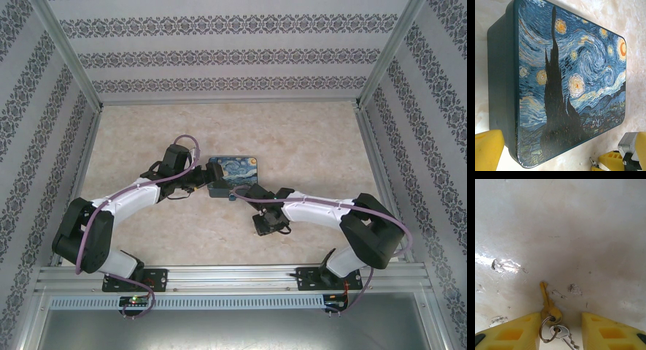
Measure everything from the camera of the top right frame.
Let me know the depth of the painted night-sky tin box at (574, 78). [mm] 134 millimetres.
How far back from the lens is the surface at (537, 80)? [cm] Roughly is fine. About 11 centimetres.
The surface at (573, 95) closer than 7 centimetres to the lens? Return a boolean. False
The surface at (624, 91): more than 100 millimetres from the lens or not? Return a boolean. True
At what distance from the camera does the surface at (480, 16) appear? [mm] Estimated at 147 millimetres.
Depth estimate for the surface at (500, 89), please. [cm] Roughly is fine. Around 12 centimetres.
